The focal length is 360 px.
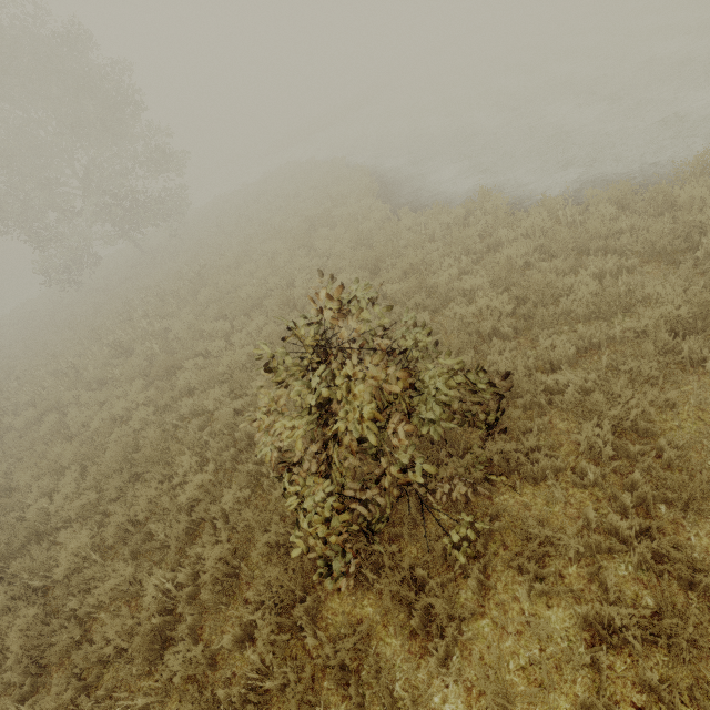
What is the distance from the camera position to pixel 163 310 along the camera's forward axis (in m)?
12.9

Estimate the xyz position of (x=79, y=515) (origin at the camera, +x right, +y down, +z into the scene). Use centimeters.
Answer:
(-484, 281, 623)

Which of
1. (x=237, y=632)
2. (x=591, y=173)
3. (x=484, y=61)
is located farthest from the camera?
(x=484, y=61)

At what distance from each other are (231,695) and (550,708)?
113 inches

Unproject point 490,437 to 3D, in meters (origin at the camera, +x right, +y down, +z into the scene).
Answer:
(1.52, 0.93, 3.97)

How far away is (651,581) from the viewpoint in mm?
2820

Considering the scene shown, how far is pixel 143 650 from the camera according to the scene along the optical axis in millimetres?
4133

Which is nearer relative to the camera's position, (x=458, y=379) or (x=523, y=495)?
(x=458, y=379)

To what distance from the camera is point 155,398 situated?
26.8 ft

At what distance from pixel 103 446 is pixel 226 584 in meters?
5.09

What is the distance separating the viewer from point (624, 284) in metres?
5.26

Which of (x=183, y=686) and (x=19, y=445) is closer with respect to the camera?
(x=183, y=686)

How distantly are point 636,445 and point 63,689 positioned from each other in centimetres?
684

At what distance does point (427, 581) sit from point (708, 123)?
40.0 ft

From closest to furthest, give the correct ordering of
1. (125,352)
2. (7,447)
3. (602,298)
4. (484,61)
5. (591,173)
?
(602,298) < (591,173) < (7,447) < (125,352) < (484,61)

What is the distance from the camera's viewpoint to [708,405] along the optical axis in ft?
12.5

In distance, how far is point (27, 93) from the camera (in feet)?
62.5

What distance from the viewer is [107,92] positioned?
17875mm

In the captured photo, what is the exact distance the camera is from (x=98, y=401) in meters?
9.92

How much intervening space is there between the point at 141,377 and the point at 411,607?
9.04 m

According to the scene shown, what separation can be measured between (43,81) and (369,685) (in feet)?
87.4

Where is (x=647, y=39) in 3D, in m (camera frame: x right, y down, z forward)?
(13.57, -14.66, 16.48)

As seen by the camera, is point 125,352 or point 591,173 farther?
point 125,352
